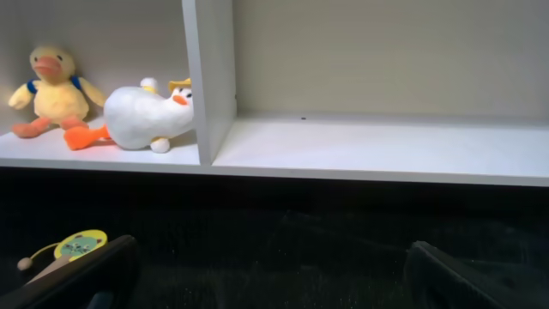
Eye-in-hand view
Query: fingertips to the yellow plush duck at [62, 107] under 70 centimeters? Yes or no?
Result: Yes
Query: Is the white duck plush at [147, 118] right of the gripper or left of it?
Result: Left
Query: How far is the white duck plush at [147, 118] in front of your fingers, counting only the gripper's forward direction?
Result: 24.6 centimeters
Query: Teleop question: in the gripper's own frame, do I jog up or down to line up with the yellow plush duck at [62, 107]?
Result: Down
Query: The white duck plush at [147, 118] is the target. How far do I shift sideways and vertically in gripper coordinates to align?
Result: Left 15.7 centimeters, down 4.7 centimeters
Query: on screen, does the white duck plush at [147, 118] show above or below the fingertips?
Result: Above
